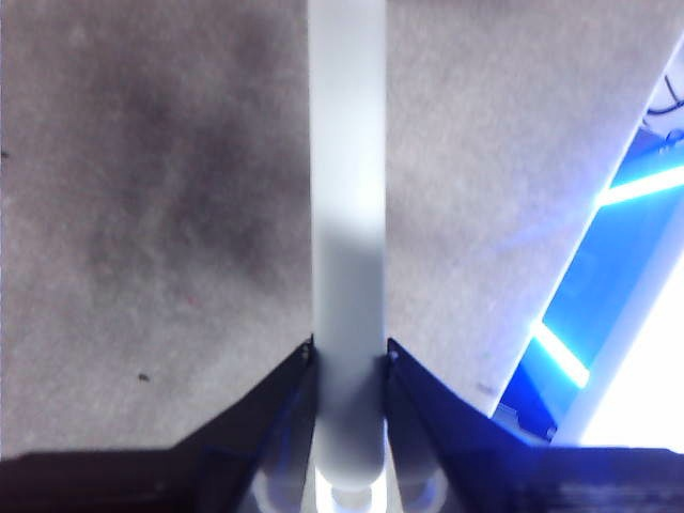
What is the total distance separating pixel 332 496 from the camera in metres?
0.121

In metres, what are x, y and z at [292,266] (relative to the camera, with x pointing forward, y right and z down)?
(0.222, -0.026, 0.004)

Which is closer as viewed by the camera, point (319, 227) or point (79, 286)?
point (319, 227)

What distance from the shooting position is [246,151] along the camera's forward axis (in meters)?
0.219

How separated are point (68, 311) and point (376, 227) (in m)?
0.186

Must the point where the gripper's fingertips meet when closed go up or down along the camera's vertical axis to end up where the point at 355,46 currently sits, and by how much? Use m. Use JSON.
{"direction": "up", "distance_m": 0.072}

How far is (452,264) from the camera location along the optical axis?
0.218 m

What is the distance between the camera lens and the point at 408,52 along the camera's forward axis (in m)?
0.211

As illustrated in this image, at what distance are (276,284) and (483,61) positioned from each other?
5.26 inches

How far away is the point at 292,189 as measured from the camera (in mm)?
219

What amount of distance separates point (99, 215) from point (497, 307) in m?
0.186

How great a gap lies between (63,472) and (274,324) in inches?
6.71

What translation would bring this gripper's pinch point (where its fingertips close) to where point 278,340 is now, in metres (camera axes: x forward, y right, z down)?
(0.093, -0.033, 0.012)

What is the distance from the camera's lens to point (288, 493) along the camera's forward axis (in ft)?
0.319

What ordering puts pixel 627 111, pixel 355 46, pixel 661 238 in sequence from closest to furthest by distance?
1. pixel 355 46
2. pixel 627 111
3. pixel 661 238

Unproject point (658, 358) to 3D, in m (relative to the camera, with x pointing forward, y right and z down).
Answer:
(0.217, 0.138, 0.045)

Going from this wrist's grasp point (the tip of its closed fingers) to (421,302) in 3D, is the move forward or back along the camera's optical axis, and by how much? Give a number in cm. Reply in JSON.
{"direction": "forward", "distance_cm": 8.7}

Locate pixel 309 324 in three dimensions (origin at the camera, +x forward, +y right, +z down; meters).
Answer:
(0.224, -0.019, 0.031)

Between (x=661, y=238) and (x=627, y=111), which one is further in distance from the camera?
(x=661, y=238)

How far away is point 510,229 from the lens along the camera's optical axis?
21.4 centimetres

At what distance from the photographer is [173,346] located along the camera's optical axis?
0.228 meters

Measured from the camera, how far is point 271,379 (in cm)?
10.5

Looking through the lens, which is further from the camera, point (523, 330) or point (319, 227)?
point (523, 330)

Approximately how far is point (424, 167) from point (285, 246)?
0.072 metres

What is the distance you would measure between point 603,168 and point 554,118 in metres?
0.030

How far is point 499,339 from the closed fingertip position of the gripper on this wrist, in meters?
0.110

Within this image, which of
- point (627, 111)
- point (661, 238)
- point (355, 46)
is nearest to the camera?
point (355, 46)
